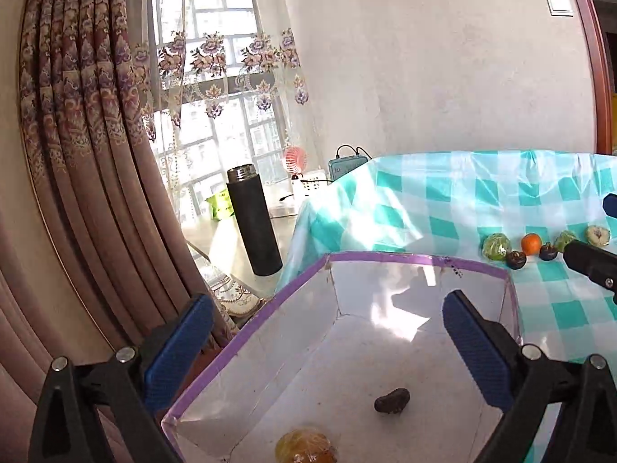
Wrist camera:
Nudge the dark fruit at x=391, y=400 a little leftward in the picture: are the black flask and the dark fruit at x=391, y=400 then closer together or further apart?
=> closer together
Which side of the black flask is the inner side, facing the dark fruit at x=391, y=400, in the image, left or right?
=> right
